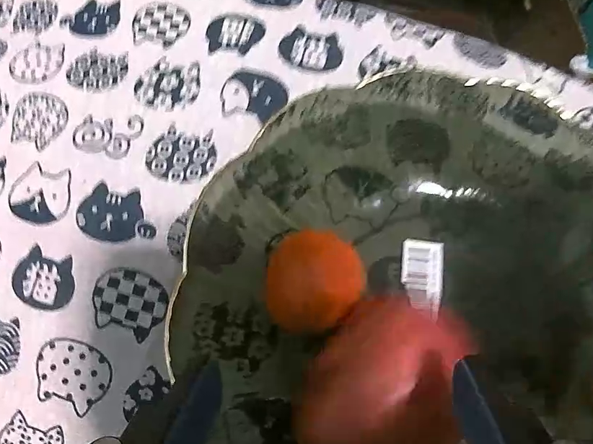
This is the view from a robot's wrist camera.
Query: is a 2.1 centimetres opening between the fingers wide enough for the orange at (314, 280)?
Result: nope
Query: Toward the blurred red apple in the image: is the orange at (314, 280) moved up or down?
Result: down
